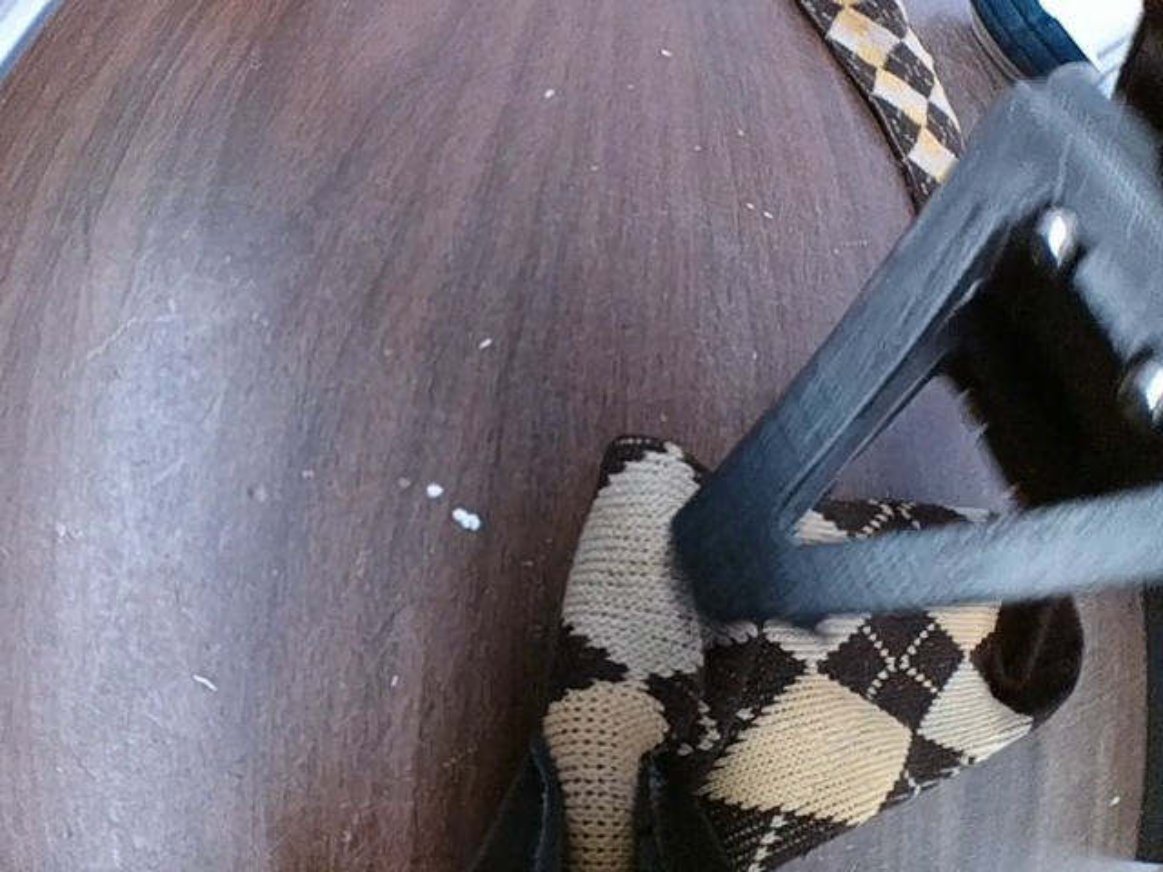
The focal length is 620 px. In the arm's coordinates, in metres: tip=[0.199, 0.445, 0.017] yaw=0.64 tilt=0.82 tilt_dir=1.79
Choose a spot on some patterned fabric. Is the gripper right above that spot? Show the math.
Patterned fabric: pixel (796, 731)
Spot straight below the gripper: (585, 754)
Gap right in the picture ≈ 0.037 m
Gap up in the picture ≈ 0.003 m
Picture right, in the arm's axes = (cos(yaw), sin(yaw)) = (cos(0.64), sin(0.64)) = (0.802, 0.597)
Picture up, in the arm's axes = (-sin(yaw), cos(yaw)) = (-0.597, 0.802)
Move = gap right * picture right + gap up * picture up = 0.037 * (0.802, 0.597) + 0.003 * (-0.597, 0.802) = (0.028, 0.024) m
New position = tip + move = (0.199, 0.445) + (0.028, 0.024) = (0.227, 0.469) m
Distance to move = sqrt(0.028^2 + 0.024^2) = 0.037 m
Lined up (within 0.02 m)? 0.037 >= 0.02, so no
